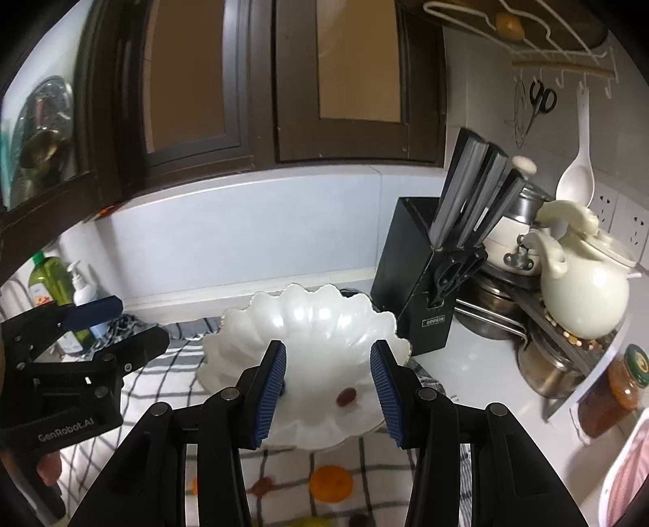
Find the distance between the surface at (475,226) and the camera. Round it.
roughly 0.24 m
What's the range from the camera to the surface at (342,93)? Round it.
roughly 0.38 m
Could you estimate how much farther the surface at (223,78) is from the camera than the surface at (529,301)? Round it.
roughly 0.08 m
